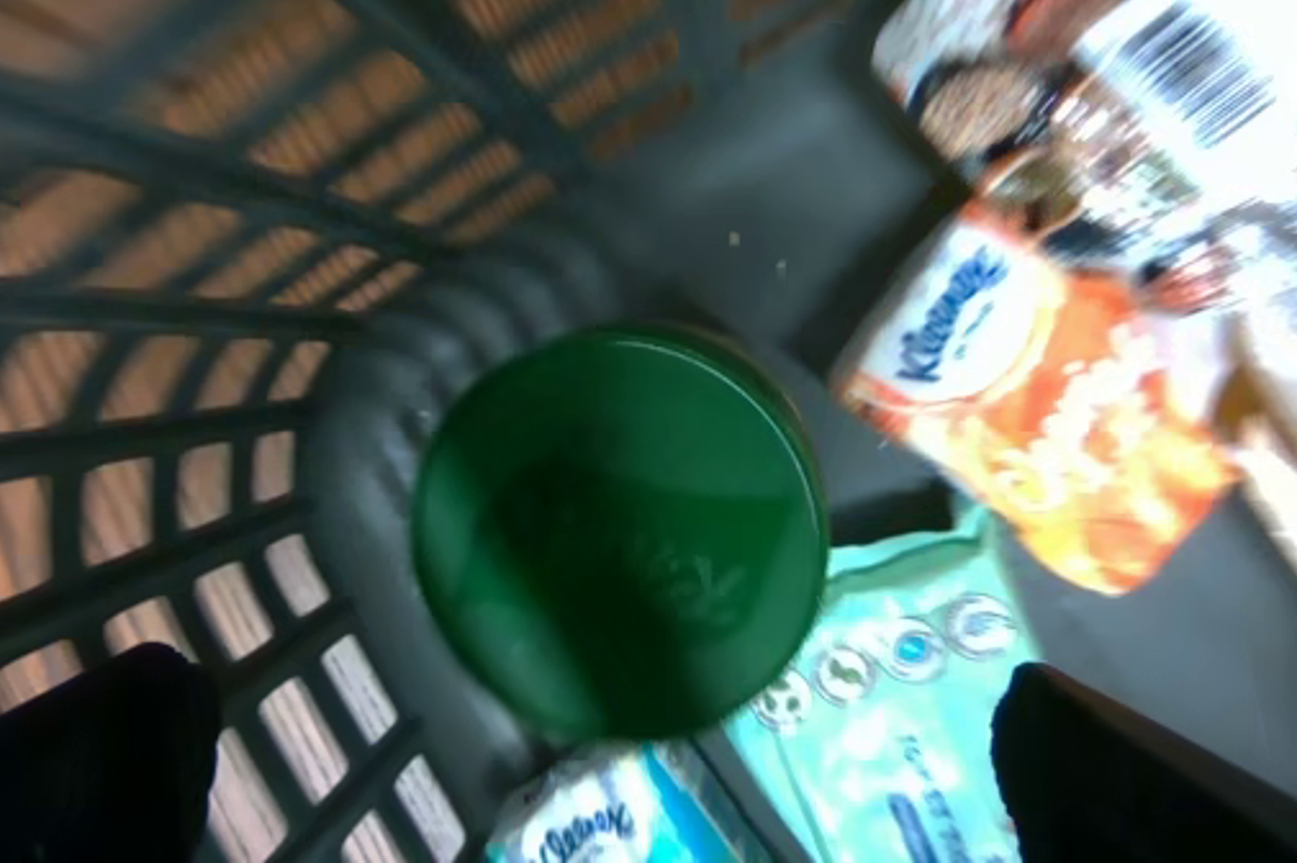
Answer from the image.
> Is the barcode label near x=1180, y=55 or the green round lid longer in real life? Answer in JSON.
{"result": "green round lid"}
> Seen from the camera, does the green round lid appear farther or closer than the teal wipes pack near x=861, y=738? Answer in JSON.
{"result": "closer"}
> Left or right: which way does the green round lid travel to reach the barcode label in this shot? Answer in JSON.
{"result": "right"}
